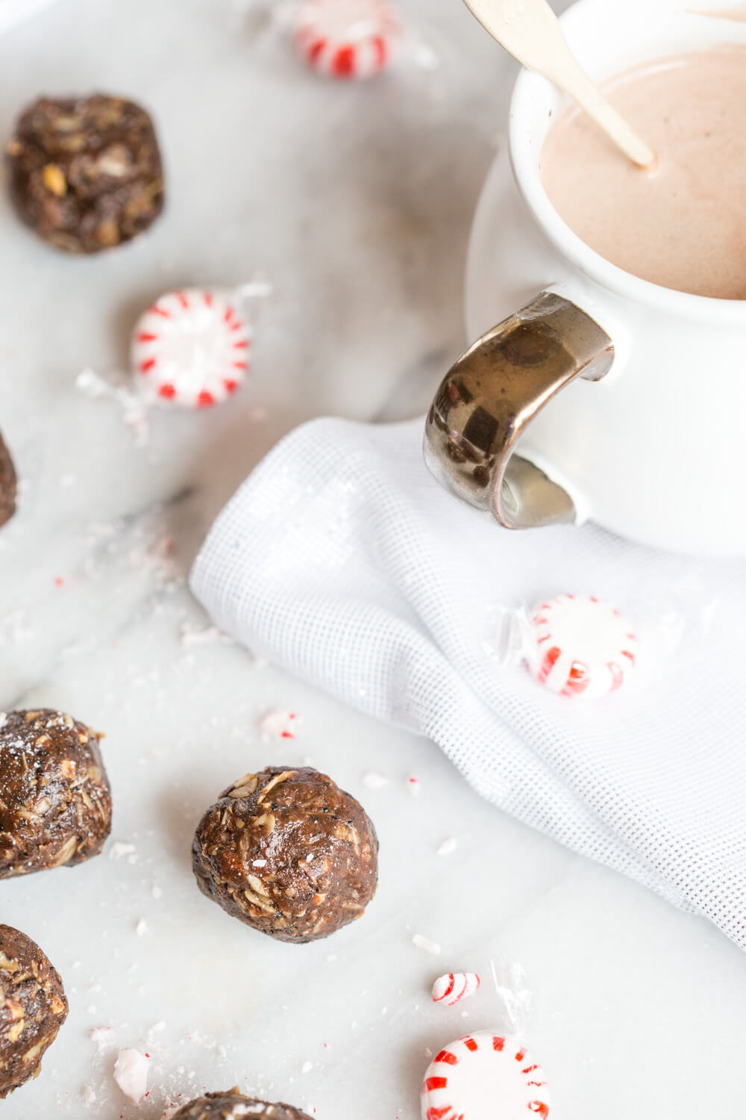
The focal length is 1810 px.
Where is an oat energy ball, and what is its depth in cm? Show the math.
Pixel: (286, 853)
Edges: (199, 822), (374, 885)
Size in pixels = √((374 - 199)² + (885 - 822)²) = 186 px
True size ≈ 3.4 cm
Depth = focal length · true size / size in pixels = 1810 · 3.4 / 186 = 33.1 cm
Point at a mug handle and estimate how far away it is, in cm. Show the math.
Pixel: (509, 410)
Edges: (473, 504), (556, 293)
Size in pixels = √((556 - 473)² + (504 - 293)²) = 227 px
True size ≈ 3.7 cm
Depth = focal length · true size / size in pixels = 1810 · 3.7 / 227 = 29.5 cm
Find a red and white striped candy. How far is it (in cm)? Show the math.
Pixel: (190, 349)
Edges: (145, 399), (233, 304)
Size in pixels = √((233 - 145)² + (399 - 304)²) = 129 px
True size ≈ 2.8 cm
Depth = focal length · true size / size in pixels = 1810 · 2.8 / 129 = 39.3 cm
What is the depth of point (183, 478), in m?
0.390
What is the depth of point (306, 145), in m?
0.428
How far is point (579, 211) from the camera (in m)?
0.319
